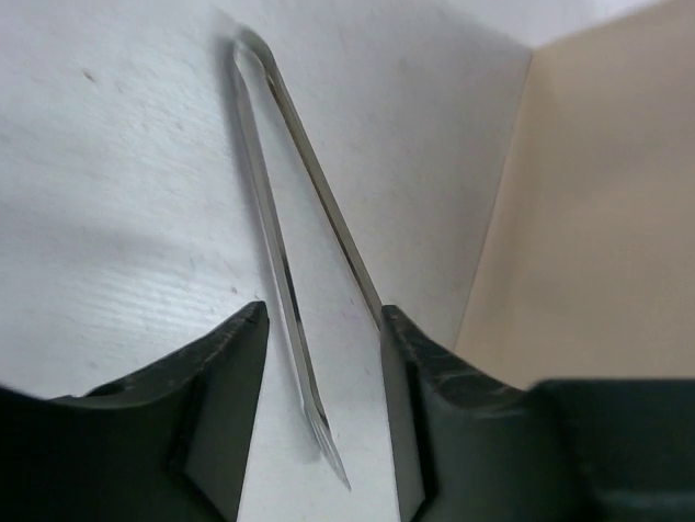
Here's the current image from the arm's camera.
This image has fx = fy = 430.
From the look of it, point (581, 174) is 25.0 centimeters from the camera.
The depth of point (491, 140) exceeds that of point (145, 227) by 10.6 centimeters.
Point (500, 371) and point (145, 227) sit about 24.7 centimeters from each other.
The 3D distance between point (581, 174) and point (375, 172) comes to 12.0 centimeters.
The camera sees point (500, 371) at a depth of 30.4 centimeters.
